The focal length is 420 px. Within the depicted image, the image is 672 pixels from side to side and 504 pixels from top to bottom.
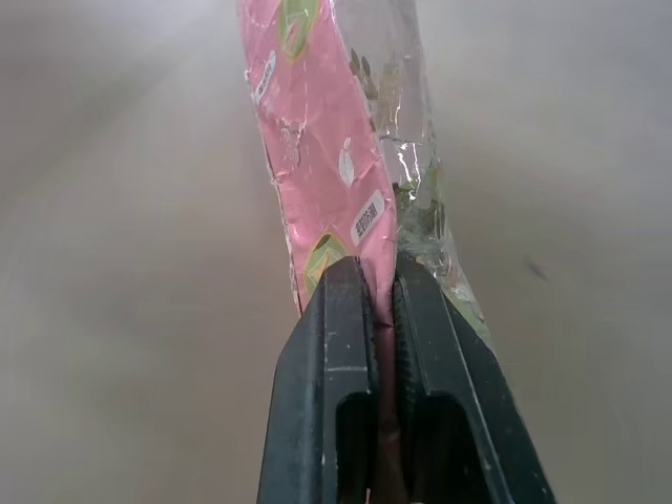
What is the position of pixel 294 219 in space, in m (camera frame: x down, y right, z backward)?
(-0.011, -0.013, -0.133)

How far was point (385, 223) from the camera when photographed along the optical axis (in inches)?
3.19

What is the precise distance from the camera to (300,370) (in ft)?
0.204

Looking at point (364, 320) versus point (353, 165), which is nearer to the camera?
point (364, 320)

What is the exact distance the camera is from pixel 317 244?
0.118 m

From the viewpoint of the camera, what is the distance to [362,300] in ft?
0.232

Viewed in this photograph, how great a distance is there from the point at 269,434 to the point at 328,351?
1.4cm

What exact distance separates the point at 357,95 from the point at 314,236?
4.2 centimetres

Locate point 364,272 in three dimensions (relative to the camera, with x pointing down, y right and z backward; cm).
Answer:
(0.4, 0.6, -8.3)

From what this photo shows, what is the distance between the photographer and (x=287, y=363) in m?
0.064

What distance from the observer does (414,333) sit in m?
0.066

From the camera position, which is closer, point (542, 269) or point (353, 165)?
point (353, 165)

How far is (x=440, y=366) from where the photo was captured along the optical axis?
0.061 meters

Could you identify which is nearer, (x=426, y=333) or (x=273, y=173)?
(x=426, y=333)

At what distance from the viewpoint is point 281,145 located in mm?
141

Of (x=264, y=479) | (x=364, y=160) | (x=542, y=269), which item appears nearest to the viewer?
(x=264, y=479)

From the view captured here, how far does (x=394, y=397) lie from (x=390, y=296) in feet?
0.058

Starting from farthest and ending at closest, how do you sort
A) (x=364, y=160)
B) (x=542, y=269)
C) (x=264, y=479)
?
1. (x=542, y=269)
2. (x=364, y=160)
3. (x=264, y=479)

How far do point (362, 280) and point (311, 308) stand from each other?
0.012 meters

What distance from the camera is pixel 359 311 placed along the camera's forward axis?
0.069 metres

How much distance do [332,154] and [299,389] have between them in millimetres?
64

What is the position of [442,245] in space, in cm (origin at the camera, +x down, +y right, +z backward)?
(-0.2, 2.5, -9.9)

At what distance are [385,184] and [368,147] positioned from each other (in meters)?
0.011
